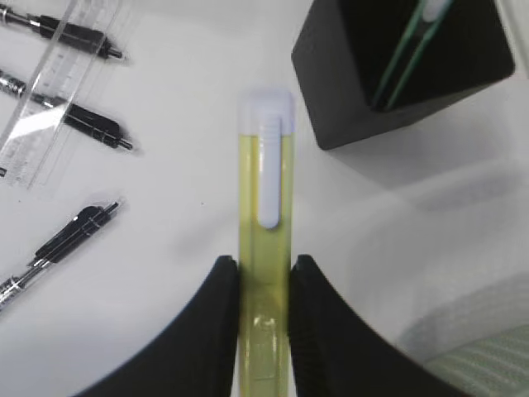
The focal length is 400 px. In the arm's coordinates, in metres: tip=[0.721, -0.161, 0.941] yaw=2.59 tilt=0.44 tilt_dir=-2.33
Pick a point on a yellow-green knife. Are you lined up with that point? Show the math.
Yellow-green knife: at (264, 190)
Where the gripper would land: (262, 268)
Gap right in the picture: about -0.002 m
Gap up in the picture: about 0.024 m
Picture right, in the arm's axes = (cos(yaw), sin(yaw)) = (cos(2.59), sin(2.59)) = (-0.852, 0.524)
Picture up, in the arm's axes = (-sin(yaw), cos(yaw)) = (-0.524, -0.852)
Move = gap right * picture right + gap up * picture up = -0.002 * (-0.852, 0.524) + 0.024 * (-0.524, -0.852) = (-0.011, -0.021) m
New position = tip + move = (0.721, -0.161) + (-0.011, -0.021) = (0.710, -0.182) m
Distance to move = sqrt((-0.011)^2 + (-0.021)^2) = 0.024 m
Lined up (within 0.02 m)? 0.024 >= 0.02, so no
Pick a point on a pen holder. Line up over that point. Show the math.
Pen holder: at (347, 92)
Where the gripper would land: (262, 268)
Gap right in the picture: about 0.050 m
Gap up in the picture: about 0.070 m
Picture right, in the arm's axes = (cos(yaw), sin(yaw)) = (cos(2.59), sin(2.59)) = (-0.852, 0.524)
Picture up, in the arm's axes = (-sin(yaw), cos(yaw)) = (-0.524, -0.852)
Move = gap right * picture right + gap up * picture up = 0.050 * (-0.852, 0.524) + 0.070 * (-0.524, -0.852) = (-0.079, -0.033) m
New position = tip + move = (0.721, -0.161) + (-0.079, -0.033) = (0.642, -0.194) m
Distance to move = sqrt((-0.079)^2 + (-0.033)^2) = 0.086 m
Lined up to begin with (within 0.02 m)? 0.086 >= 0.02, so no
